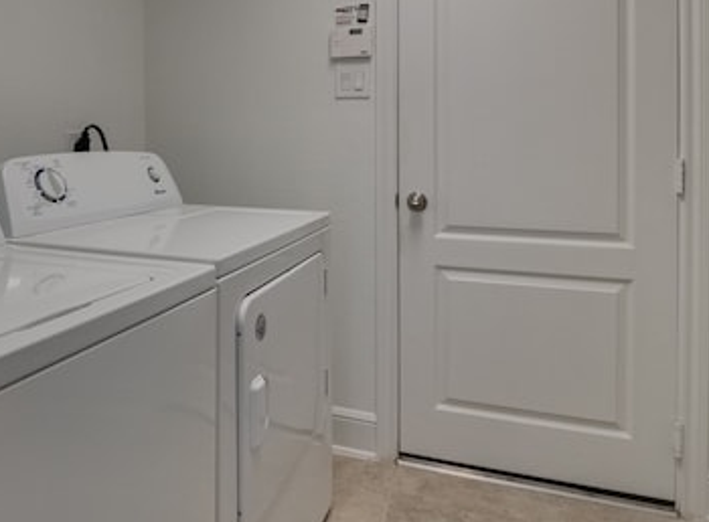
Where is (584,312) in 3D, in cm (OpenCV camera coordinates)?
(71, 15, 206)

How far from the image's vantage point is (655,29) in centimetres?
186

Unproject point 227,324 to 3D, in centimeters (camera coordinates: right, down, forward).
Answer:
(-24, 12, 110)

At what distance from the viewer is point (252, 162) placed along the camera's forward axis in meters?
2.21

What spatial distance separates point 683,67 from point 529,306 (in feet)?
2.80

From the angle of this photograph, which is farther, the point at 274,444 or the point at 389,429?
the point at 389,429

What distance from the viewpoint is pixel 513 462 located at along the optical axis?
2198mm

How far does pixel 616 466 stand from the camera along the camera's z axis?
6.96ft

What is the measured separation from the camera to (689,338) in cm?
200

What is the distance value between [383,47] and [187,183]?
91cm

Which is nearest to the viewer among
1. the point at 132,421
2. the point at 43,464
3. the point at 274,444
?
the point at 43,464

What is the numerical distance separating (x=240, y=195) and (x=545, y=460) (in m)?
1.37

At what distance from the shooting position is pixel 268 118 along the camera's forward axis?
7.12 feet

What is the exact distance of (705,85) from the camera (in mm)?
1841

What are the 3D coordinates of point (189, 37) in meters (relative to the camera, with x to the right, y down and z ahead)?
(-0.65, -0.88, 2.18)

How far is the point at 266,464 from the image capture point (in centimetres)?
134

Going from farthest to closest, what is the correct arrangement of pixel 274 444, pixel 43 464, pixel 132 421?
1. pixel 274 444
2. pixel 132 421
3. pixel 43 464

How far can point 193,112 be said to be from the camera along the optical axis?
2224 mm

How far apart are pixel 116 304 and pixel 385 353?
4.93 feet

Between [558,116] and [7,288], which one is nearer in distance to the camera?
[7,288]

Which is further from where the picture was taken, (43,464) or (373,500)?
(373,500)

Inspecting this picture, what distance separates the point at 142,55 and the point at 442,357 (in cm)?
162

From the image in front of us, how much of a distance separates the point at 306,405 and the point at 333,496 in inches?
22.6
